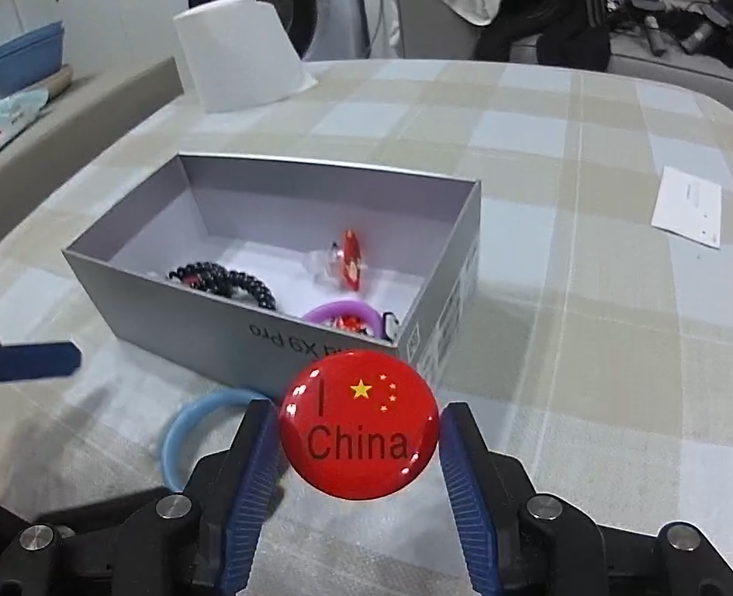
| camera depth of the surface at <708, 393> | 0.17 m |
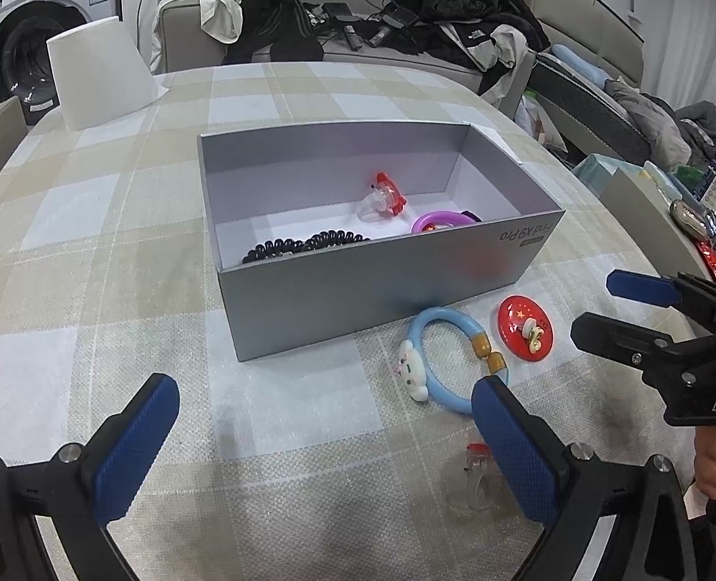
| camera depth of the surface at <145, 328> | 0.15 m |
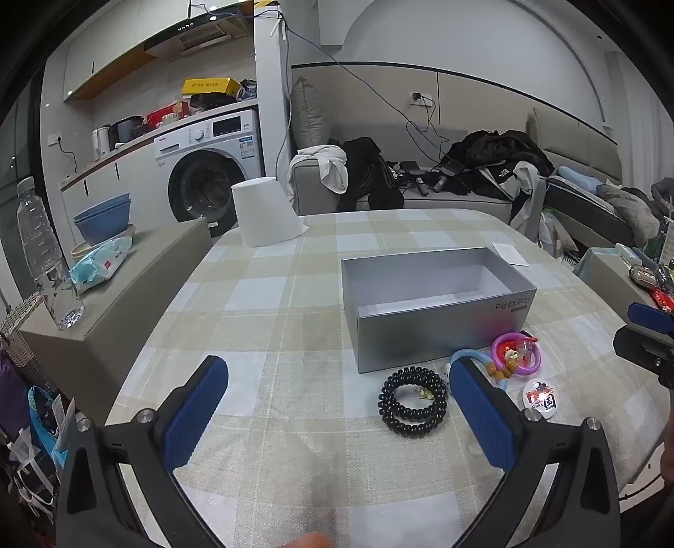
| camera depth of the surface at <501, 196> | 1.10 m |
